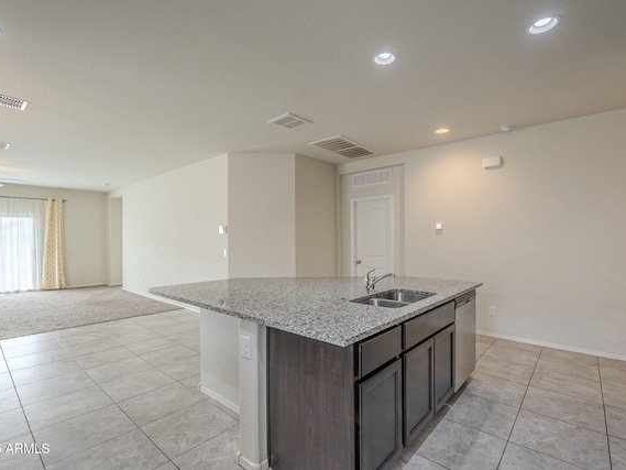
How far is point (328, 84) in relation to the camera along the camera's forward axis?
280 centimetres

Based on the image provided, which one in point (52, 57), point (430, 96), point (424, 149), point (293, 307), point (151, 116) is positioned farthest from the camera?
point (424, 149)

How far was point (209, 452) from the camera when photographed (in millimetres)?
2050

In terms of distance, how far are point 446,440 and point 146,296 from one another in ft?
23.6

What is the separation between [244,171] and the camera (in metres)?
5.09

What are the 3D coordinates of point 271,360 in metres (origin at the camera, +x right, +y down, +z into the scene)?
(-0.24, 0.72, 1.85)

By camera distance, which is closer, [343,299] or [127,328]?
[343,299]

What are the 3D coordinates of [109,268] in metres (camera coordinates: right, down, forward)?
(-5.97, 0.97, 9.61)

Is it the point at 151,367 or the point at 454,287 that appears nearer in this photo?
the point at 454,287

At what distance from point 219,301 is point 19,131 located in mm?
3997

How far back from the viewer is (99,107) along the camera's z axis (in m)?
3.33

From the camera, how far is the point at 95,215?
30.7 ft

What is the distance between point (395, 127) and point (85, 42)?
3042 mm

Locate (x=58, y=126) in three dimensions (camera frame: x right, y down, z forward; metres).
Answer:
(-3.00, -1.29, 3.88)

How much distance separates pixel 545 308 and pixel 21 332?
7068 mm

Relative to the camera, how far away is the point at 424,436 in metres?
2.14

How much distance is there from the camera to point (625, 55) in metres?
2.34

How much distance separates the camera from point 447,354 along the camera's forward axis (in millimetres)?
2426

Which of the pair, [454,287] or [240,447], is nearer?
[240,447]

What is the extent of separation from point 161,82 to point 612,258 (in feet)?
16.0

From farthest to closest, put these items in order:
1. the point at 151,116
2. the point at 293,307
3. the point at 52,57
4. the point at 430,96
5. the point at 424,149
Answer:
the point at 424,149, the point at 151,116, the point at 430,96, the point at 52,57, the point at 293,307

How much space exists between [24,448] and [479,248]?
15.8 ft

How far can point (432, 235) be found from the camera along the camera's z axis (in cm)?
468
